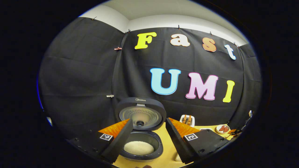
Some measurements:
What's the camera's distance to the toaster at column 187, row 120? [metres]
It's 0.481 metres away.
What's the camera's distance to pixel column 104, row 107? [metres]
It's 0.801 metres away.
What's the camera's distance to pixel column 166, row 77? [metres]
It's 0.753 metres away.
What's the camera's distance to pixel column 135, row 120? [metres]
It's 0.334 metres away.
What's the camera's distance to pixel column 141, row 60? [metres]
It's 0.841 metres away.
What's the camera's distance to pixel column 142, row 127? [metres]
It's 0.341 metres away.
